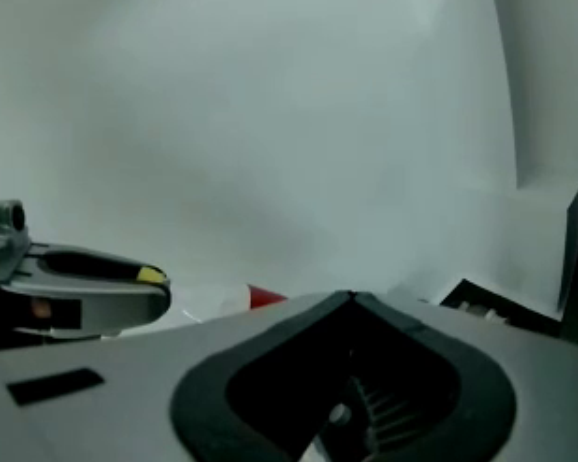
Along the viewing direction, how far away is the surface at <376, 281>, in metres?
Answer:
0.556 metres
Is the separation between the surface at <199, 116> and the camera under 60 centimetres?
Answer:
Yes
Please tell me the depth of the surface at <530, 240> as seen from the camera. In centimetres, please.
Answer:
43.4 centimetres
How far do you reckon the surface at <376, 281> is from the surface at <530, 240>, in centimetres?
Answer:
32.0 centimetres
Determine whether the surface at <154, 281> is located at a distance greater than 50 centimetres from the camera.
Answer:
No
